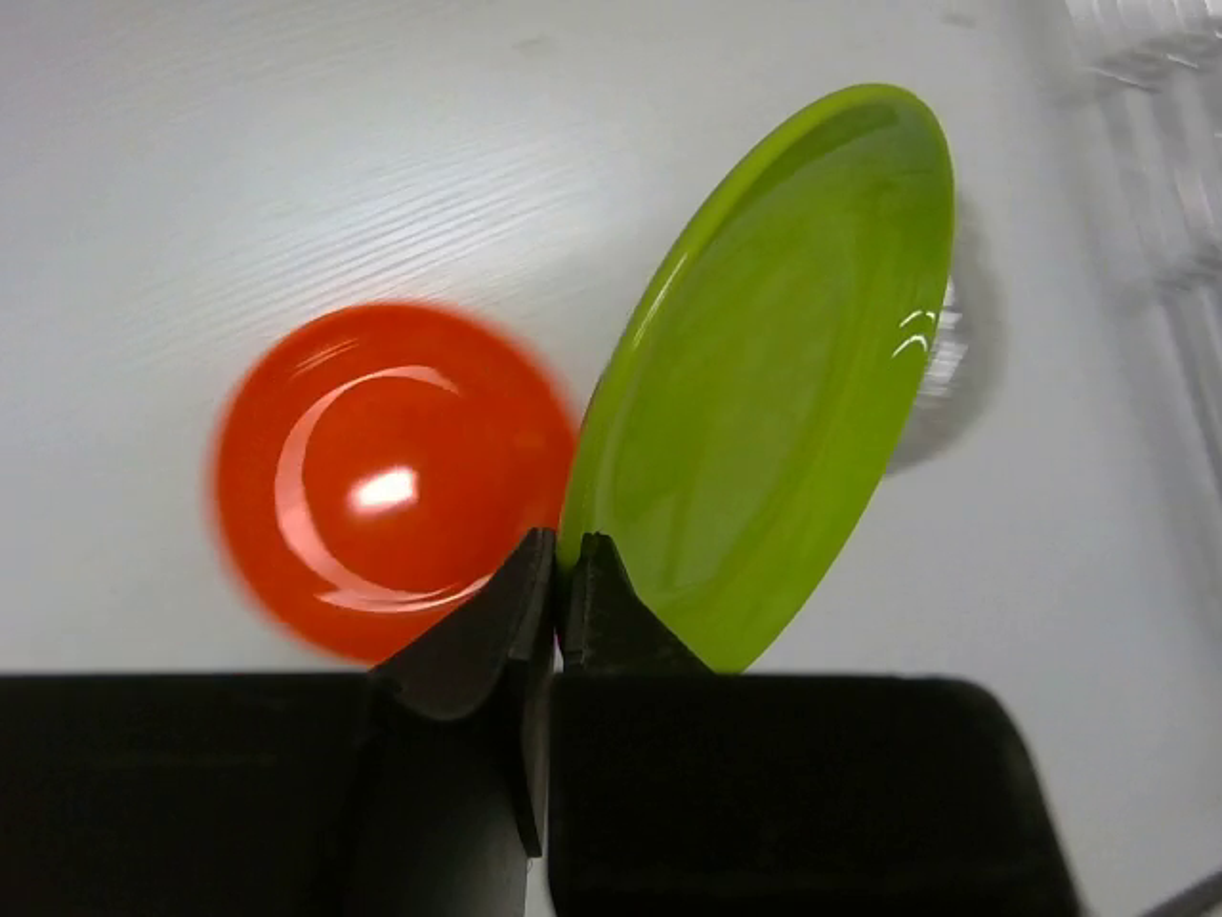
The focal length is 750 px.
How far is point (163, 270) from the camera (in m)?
0.300
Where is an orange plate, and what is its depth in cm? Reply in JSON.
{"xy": [392, 447], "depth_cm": 31.7}
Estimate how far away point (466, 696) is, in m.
0.070
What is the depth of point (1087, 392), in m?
0.380
